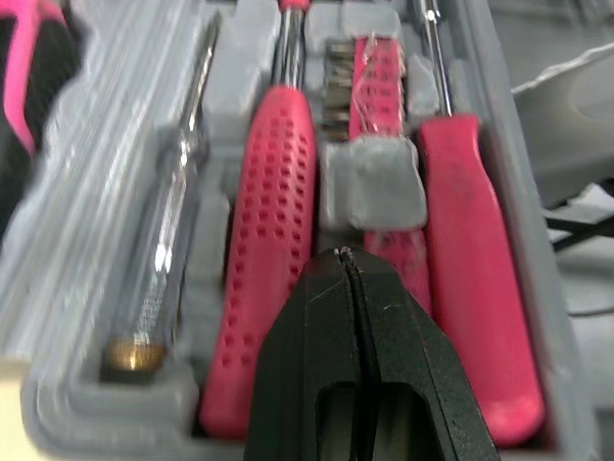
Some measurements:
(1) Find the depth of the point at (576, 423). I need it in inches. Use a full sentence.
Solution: The point at (576, 423) sits 3.3 in from the camera.
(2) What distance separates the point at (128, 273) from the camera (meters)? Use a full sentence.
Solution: In this image, the depth of the point at (128, 273) is roughly 0.102 m.
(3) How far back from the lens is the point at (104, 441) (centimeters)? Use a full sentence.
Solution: Relative to the camera, the point at (104, 441) sits at a depth of 7.8 cm.
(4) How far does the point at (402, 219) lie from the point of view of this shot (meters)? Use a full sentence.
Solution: The point at (402, 219) sits 0.105 m from the camera.
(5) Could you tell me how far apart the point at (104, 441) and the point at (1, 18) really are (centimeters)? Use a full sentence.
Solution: In the real scene, the point at (104, 441) and the point at (1, 18) are separated by 12.2 cm, point to point.
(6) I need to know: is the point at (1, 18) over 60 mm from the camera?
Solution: Yes.
